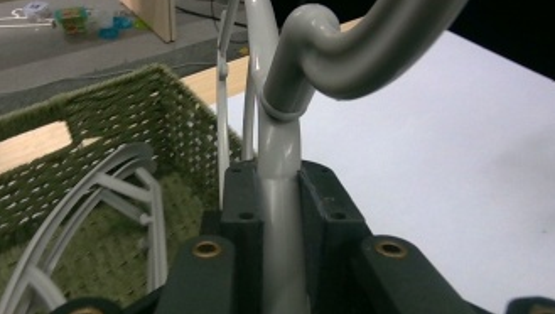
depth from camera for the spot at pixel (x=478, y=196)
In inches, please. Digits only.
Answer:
17.0
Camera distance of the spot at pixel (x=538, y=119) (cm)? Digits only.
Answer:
56.1
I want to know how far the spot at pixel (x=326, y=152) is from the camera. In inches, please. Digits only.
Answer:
17.4
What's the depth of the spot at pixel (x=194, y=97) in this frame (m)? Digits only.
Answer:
0.291
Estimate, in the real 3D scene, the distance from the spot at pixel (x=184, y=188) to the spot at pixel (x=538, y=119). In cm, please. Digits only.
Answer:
51.7
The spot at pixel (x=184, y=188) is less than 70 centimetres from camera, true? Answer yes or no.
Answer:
yes
